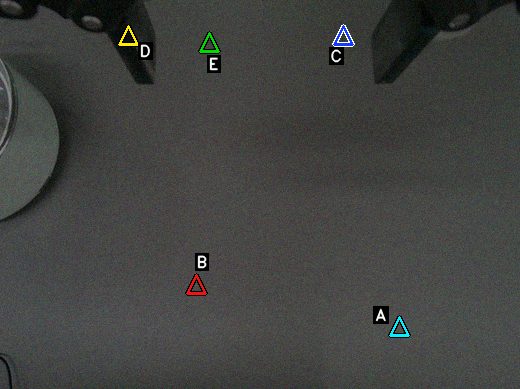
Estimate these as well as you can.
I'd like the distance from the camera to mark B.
~53.3 cm.

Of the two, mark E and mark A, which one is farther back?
Mark E.

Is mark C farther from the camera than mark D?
Yep.

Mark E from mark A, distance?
~53.9 cm.

